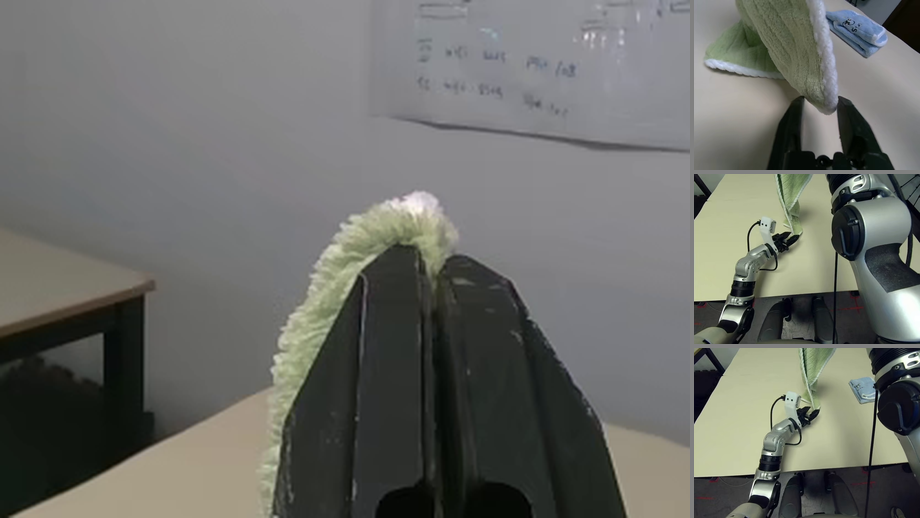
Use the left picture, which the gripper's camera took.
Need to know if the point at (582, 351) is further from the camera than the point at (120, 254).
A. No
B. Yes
A. No

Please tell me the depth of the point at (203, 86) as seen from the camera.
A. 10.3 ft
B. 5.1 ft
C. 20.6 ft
B. 5.1 ft

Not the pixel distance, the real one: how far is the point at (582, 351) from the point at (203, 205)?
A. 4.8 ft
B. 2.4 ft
B. 2.4 ft

